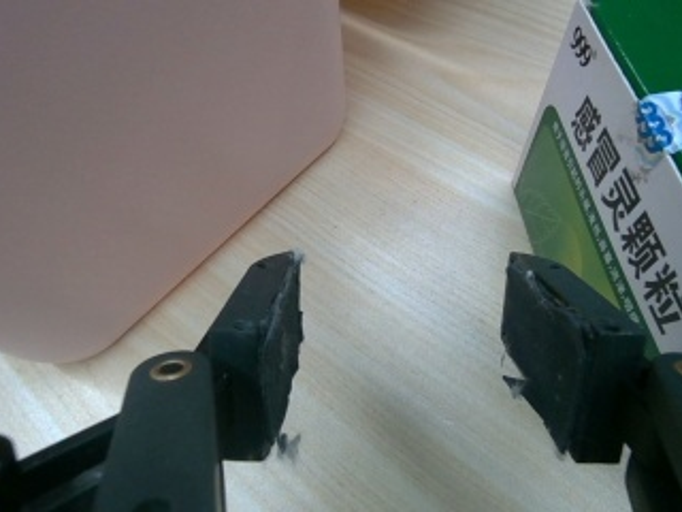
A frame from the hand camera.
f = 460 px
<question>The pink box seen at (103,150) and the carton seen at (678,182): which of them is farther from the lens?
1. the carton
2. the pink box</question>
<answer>2</answer>
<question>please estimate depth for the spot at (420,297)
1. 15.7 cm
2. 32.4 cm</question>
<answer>1</answer>
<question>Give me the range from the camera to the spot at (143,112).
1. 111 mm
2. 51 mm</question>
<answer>1</answer>
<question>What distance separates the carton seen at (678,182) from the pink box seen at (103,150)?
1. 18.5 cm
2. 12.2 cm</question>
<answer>2</answer>
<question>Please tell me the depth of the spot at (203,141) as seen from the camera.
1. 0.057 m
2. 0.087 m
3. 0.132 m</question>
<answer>3</answer>
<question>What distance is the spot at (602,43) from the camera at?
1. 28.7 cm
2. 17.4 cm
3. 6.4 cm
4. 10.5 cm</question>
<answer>4</answer>
